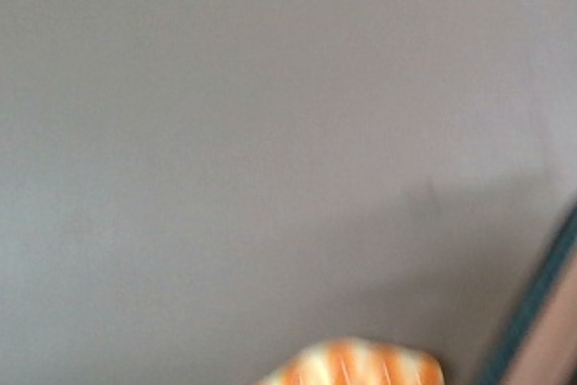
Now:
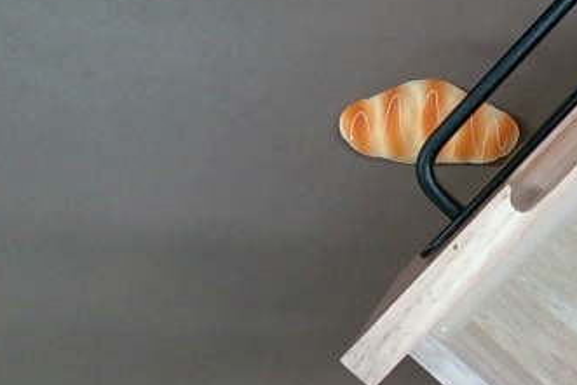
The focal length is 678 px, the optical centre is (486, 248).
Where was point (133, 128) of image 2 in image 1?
out of view
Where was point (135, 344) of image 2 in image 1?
out of view
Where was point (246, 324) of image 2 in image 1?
out of view
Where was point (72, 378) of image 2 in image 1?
out of view
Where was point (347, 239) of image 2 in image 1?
out of view
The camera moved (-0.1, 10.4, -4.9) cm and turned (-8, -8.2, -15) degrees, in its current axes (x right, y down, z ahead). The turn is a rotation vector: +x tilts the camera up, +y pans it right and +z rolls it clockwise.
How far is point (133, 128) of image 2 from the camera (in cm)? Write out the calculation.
Match in image 1: out of view, so can't triangulate
Depth by eye ≈ 51.3 cm
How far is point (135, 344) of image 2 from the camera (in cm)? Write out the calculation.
Match in image 1: out of view, so can't triangulate
Depth by eye ≈ 54.7 cm
